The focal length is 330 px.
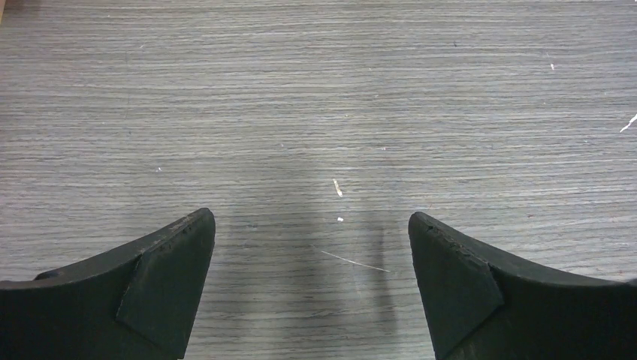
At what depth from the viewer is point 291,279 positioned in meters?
0.171

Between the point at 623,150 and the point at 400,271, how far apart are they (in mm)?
159

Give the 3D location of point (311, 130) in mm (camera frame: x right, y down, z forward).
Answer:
(-4, -32, 198)

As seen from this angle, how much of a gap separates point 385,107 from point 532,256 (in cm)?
11.8

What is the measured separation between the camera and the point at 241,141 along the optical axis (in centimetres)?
19.5

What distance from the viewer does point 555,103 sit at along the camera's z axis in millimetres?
205

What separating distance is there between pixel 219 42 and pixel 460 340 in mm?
216

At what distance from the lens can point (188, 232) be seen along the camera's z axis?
113mm

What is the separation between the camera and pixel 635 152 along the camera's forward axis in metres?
0.195

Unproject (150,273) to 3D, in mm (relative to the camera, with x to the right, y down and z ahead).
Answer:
(-46, 25, 89)

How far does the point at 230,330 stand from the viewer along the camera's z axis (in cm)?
16.3

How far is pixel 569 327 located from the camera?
0.054 meters

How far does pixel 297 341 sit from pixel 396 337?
0.164 feet

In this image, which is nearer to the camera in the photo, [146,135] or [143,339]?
[143,339]

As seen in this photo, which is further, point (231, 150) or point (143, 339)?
point (231, 150)

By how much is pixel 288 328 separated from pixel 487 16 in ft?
0.789

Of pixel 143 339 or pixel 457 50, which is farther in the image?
pixel 457 50

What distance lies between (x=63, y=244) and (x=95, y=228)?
0.058 ft

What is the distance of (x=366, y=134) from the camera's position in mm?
197

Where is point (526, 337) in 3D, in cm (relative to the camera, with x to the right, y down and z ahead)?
(4.2, 3.1, 6.4)

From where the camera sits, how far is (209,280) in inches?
6.70
